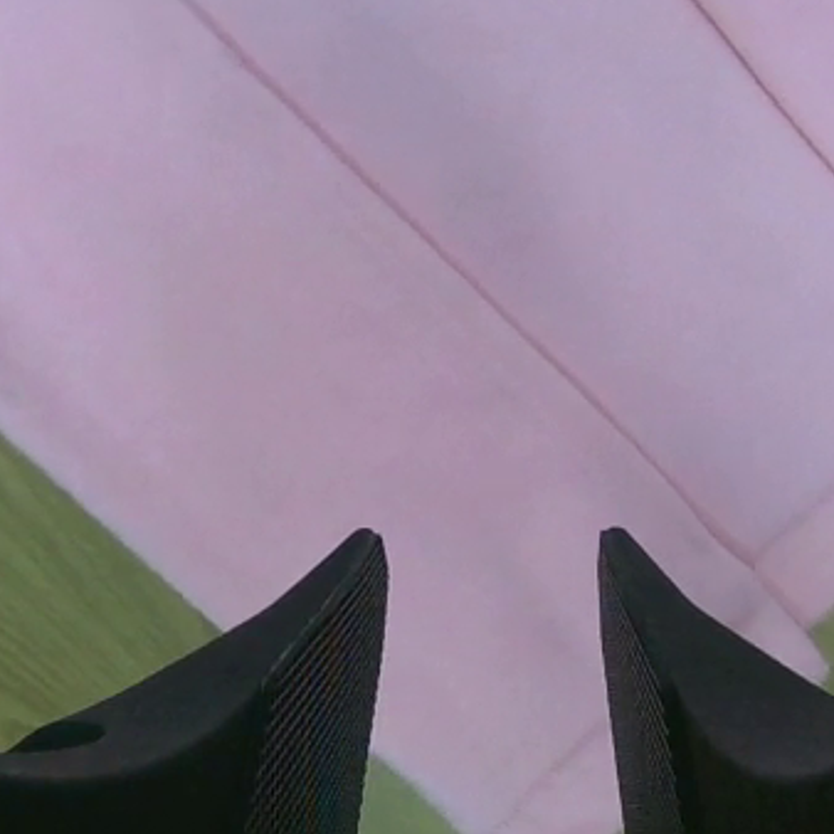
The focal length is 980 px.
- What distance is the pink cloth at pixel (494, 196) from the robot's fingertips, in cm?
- 10.3cm
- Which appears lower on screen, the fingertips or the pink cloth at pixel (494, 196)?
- the fingertips
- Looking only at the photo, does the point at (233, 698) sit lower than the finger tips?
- yes
